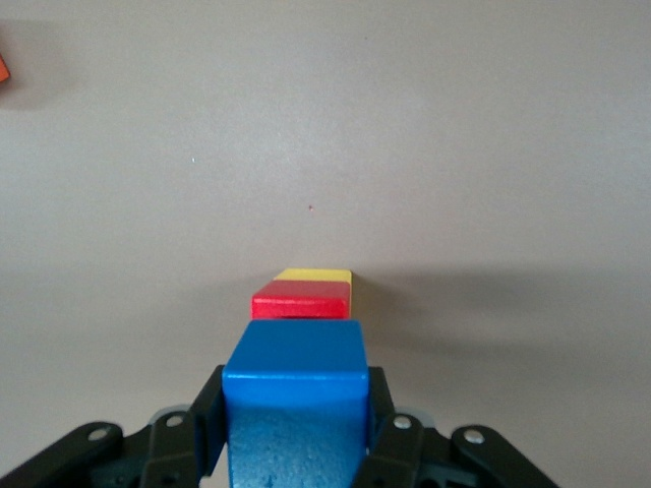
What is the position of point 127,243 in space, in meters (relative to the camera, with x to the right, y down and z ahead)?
(-0.158, -0.002, 0.309)

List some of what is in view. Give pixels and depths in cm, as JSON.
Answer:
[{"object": "red block", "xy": [303, 302], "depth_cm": 19.3}, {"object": "blue block", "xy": [294, 391], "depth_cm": 13.3}]

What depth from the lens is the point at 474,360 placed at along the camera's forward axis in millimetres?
292

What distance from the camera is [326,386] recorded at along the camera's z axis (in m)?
0.132

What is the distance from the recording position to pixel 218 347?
1.018 ft

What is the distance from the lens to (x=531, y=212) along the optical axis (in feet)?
0.914

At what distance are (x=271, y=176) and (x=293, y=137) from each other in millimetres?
33

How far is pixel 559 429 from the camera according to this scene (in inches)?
11.47

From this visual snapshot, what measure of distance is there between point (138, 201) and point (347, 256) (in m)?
0.167

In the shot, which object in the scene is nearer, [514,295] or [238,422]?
[238,422]

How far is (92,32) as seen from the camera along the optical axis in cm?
29.5

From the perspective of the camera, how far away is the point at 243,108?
0.290 metres

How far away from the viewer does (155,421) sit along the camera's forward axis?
115mm

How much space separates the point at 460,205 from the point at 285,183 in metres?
0.128

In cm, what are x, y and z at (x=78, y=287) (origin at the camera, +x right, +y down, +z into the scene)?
(-20.2, 3.4, 31.6)

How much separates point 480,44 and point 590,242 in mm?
159

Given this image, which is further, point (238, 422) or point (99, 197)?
point (99, 197)
